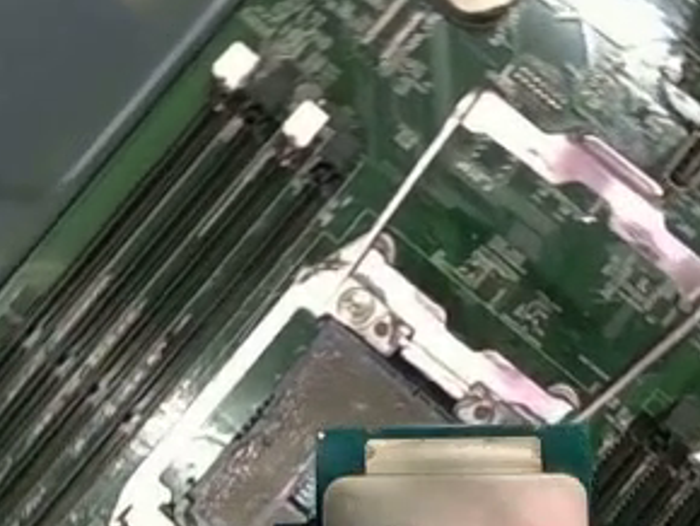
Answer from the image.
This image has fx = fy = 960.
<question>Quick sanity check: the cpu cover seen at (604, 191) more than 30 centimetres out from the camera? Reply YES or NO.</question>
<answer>NO.</answer>
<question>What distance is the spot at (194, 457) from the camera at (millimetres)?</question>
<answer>It's roughly 227 millimetres from the lens.</answer>
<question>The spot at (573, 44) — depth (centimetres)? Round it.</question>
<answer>Around 22 centimetres.</answer>
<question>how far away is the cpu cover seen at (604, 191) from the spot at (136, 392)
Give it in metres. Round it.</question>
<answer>Roughly 0.12 metres in a straight line.</answer>
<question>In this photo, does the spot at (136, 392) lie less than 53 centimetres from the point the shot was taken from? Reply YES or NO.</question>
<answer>YES.</answer>
